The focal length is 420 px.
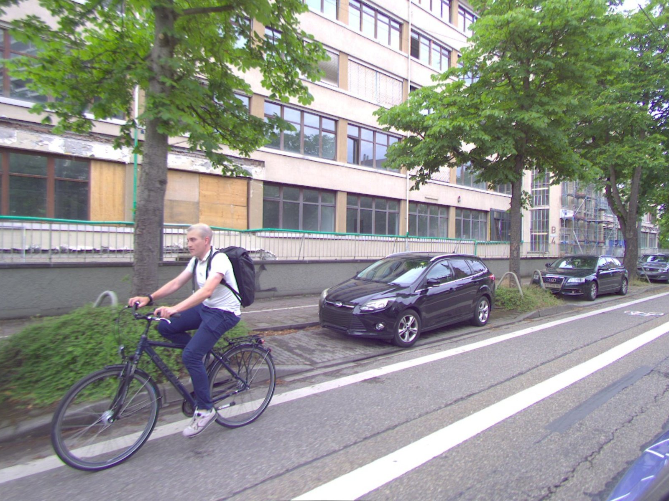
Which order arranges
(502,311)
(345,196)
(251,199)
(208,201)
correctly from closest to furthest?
(502,311), (208,201), (251,199), (345,196)

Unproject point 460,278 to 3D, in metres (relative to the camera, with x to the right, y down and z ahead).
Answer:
(2.44, 0.52, 8.08)

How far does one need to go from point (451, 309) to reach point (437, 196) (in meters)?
24.1

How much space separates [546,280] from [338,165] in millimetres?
13952

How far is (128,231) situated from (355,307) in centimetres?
1351

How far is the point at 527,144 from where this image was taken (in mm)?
10621

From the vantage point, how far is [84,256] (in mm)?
8141

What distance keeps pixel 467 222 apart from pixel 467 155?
28.2 m

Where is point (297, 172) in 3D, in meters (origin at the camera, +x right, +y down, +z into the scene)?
(-2.02, -4.07, 22.42)

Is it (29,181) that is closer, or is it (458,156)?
(458,156)

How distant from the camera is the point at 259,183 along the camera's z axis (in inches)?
826

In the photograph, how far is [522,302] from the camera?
34.5ft

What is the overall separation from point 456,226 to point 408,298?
33595 mm

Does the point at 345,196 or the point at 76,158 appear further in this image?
the point at 345,196

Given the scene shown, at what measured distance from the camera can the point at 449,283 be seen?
7863 millimetres

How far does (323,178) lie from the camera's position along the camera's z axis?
2362 cm

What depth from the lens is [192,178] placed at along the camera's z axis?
61.7ft

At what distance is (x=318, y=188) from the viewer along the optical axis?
23.7 metres

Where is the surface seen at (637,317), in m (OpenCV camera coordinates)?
(6.89, 1.46, 9.63)

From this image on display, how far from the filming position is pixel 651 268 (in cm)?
2099

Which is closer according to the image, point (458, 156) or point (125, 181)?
point (458, 156)

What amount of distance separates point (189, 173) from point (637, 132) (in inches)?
804

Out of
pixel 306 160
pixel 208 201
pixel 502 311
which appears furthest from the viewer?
pixel 306 160
